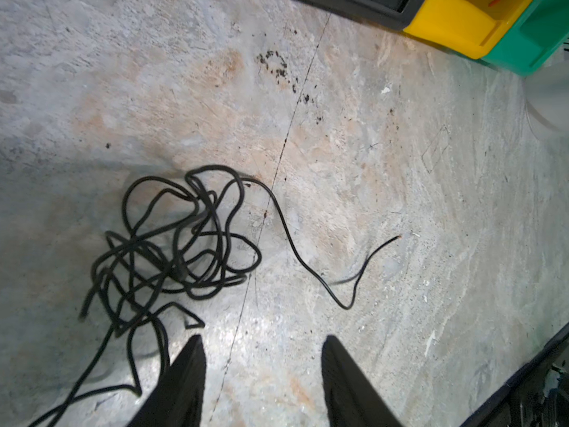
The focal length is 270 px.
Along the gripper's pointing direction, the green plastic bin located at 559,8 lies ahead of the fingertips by 0.27 meters.
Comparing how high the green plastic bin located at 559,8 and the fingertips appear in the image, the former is higher.
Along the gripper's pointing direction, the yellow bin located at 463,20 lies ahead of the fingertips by 0.18 meters.
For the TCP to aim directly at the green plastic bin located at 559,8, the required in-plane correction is 0.31 meters right and 0.12 meters up.
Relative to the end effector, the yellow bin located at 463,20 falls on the right.
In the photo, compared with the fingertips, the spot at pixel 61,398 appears lower.
